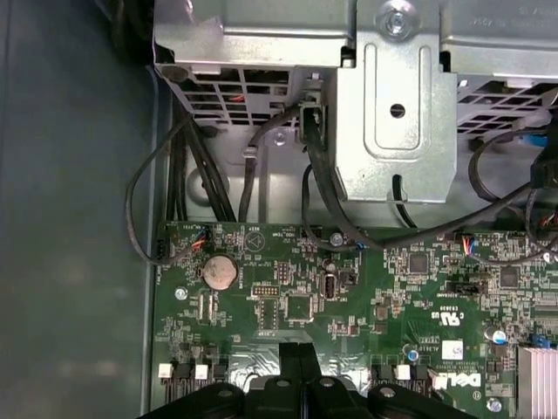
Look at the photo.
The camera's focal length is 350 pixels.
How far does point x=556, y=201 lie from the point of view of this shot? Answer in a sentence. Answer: It's 22.1 cm away.
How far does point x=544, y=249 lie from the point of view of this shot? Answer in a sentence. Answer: It's 21.2 cm away.
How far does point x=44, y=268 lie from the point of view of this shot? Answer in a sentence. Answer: It's 11.3 cm away.
